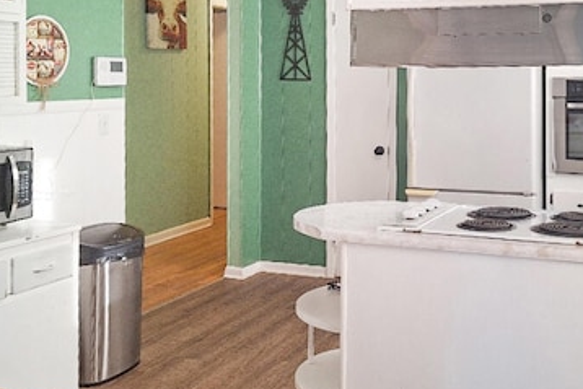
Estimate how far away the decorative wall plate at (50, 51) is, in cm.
416.8
